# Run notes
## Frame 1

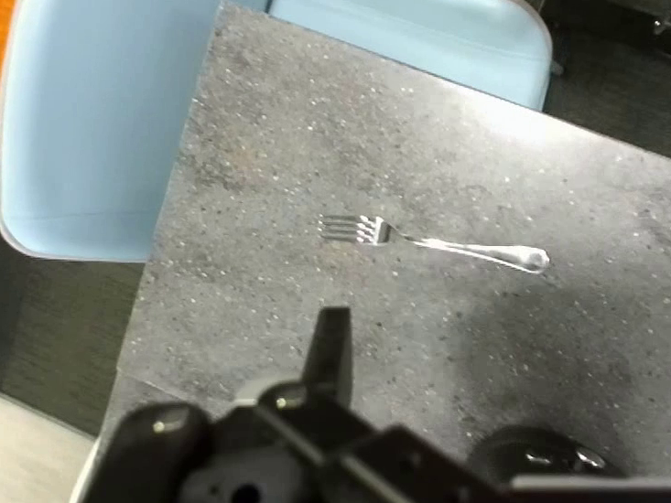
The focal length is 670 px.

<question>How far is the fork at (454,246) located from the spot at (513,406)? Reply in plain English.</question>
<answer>Best guess: 6.1 in.</answer>
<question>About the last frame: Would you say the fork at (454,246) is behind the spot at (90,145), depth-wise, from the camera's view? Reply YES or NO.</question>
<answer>NO.</answer>
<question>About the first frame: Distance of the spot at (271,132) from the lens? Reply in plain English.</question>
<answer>24.9 in, roughly.</answer>
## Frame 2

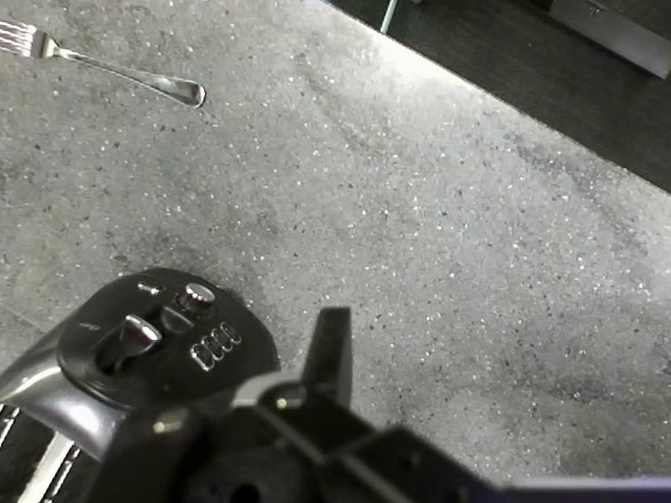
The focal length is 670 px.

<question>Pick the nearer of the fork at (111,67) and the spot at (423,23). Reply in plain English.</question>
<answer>Pretty sure it's the fork at (111,67).</answer>
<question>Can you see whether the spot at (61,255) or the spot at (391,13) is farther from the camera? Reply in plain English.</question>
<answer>The more distant is the spot at (391,13).</answer>
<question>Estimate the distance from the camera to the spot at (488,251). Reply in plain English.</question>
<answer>Roughly 20.8 in.</answer>
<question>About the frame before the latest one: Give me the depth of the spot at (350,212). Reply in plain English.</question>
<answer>Approximately 24.3 in.</answer>
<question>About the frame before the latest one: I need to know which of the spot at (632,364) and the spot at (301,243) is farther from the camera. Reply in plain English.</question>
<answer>The spot at (301,243) is deeper.</answer>
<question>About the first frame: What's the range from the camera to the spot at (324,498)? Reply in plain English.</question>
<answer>3.9 in from the camera.</answer>
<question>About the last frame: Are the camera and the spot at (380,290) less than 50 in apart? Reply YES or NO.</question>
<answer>YES.</answer>
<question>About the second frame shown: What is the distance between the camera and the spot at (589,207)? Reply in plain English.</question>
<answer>Its depth is about 19.8 in.</answer>
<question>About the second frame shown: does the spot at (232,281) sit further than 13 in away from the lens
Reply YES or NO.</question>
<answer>YES.</answer>
